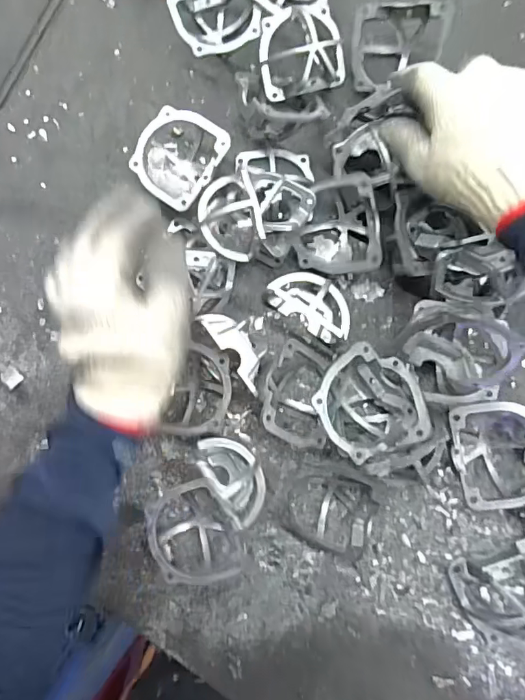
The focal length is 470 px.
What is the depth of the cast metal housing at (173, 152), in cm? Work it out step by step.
Edges: (204, 116), (150, 193)
Real size ≈ 9.4 cm
Size in the image = √((204 - 150)² + (193 - 116)²) = 94 px
Depth = focal length · real size / size in the image = 470 · 9.4 / 94 = 47.0 cm
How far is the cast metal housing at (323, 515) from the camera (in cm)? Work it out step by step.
Edges: (282, 499), (372, 524)
Real size ≈ 8.6 cm
Size in the image = √((372 - 282)² + (524 - 499)²) = 93 px
Depth = focal length · real size / size in the image = 470 · 8.6 / 93 = 43.5 cm
